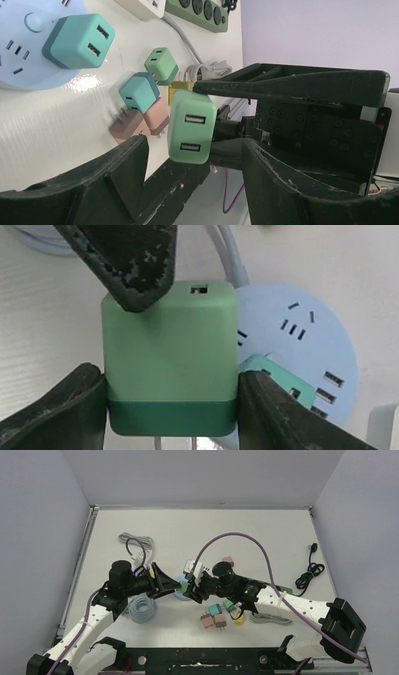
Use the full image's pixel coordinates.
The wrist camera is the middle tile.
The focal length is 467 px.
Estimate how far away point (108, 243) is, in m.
0.102
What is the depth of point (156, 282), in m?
0.107
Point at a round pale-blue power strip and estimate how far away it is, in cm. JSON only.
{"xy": [309, 326], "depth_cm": 29.4}
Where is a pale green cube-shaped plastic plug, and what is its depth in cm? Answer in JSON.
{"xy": [166, 338], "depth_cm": 13.1}
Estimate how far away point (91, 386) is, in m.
0.124
